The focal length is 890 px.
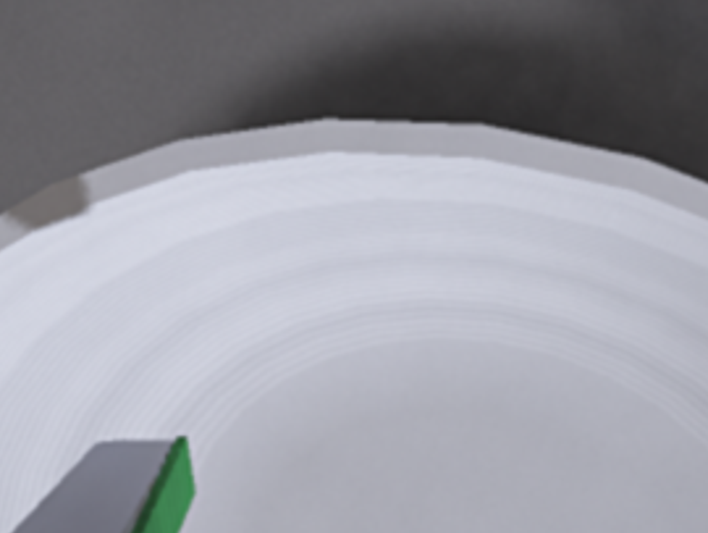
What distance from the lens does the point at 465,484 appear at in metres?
0.126

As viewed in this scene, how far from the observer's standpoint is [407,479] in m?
0.128

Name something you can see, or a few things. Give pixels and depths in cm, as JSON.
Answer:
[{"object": "bowl", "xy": [457, 466], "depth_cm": 12.5}]

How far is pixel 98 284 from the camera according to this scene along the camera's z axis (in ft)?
0.357

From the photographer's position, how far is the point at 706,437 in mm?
112

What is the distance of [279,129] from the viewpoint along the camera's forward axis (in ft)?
0.264

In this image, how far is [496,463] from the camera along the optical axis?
0.123 meters
